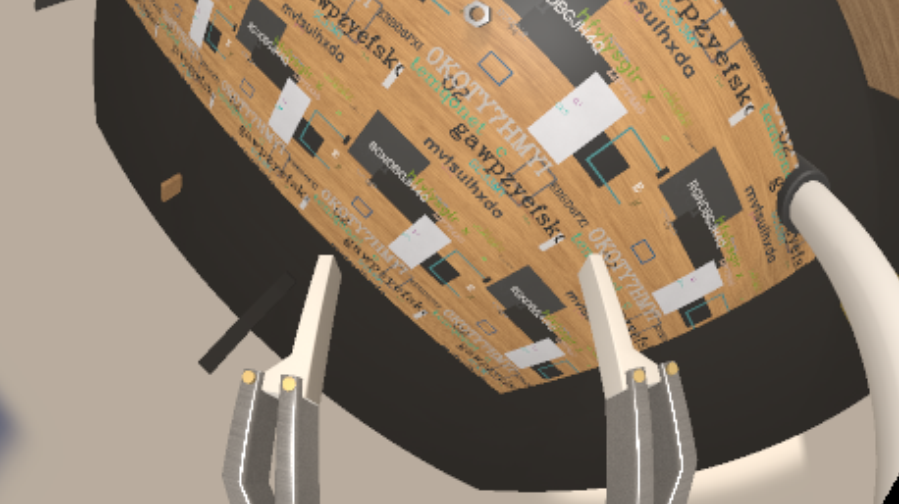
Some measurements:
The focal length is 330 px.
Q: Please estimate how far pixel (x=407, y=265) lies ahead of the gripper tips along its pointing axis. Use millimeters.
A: 230 millimeters
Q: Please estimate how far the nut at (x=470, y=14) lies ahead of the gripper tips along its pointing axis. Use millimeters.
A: 286 millimeters
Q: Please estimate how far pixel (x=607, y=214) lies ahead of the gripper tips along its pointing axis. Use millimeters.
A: 178 millimeters
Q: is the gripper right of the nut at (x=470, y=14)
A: no
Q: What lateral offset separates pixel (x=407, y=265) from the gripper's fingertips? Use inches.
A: left 2.2 inches
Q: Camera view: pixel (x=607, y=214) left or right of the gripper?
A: right
